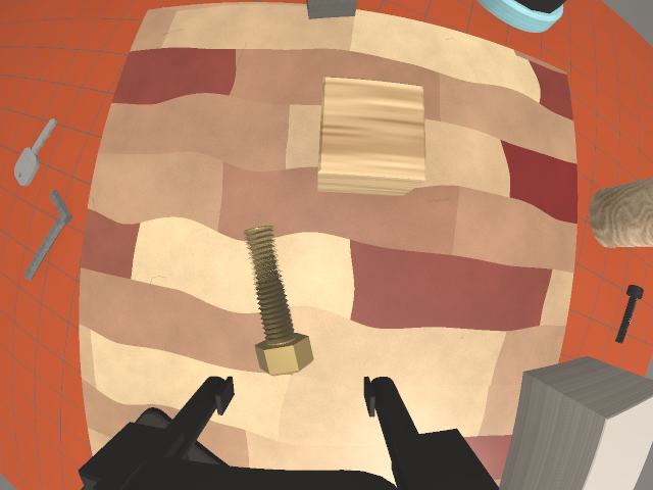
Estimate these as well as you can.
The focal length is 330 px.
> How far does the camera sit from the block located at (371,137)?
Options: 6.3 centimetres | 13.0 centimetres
13.0 centimetres
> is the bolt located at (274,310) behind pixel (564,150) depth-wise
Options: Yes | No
No
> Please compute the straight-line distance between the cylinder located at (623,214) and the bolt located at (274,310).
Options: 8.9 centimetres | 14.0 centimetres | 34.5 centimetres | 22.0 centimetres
22.0 centimetres
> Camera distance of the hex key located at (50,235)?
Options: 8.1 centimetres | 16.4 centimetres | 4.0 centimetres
16.4 centimetres
